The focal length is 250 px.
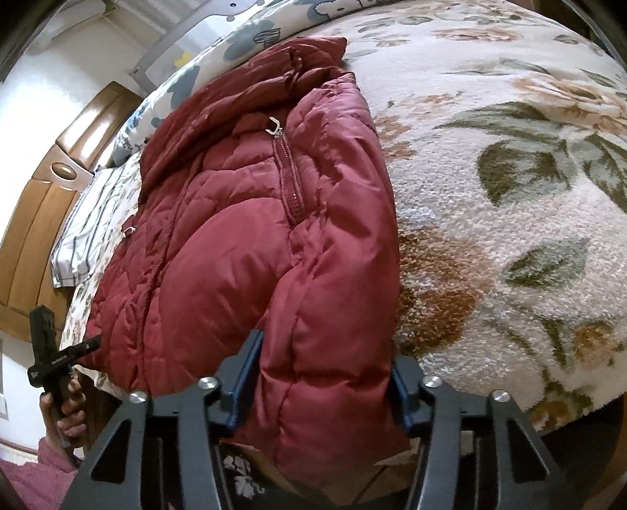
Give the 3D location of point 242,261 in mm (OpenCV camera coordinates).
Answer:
(-41, 3, 139)

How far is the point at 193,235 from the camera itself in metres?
0.19

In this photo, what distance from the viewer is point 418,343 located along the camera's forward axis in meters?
0.11

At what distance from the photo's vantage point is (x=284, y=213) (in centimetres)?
16.2

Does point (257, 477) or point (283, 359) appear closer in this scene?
point (283, 359)

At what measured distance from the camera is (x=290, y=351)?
91 millimetres

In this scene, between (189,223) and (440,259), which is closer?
(440,259)

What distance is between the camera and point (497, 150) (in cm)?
12.5

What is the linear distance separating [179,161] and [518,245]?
412 millimetres

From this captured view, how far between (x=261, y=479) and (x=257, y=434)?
8.74 inches

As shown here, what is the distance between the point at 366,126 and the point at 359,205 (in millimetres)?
74

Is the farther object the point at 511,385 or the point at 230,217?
the point at 230,217

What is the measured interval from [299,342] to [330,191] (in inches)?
2.88

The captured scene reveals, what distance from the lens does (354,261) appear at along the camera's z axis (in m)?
0.09

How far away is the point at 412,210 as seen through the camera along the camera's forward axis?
0.462 feet

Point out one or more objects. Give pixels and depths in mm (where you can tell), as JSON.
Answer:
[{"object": "striped pillow", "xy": [90, 227]}, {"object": "floral blanket", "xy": [514, 203], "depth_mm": 107}, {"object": "wooden wardrobe", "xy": [41, 219]}, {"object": "jacket", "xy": [247, 252], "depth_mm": 142}]

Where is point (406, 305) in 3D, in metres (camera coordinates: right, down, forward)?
(0.048, 0.025, 0.119)

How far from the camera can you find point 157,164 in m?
0.34
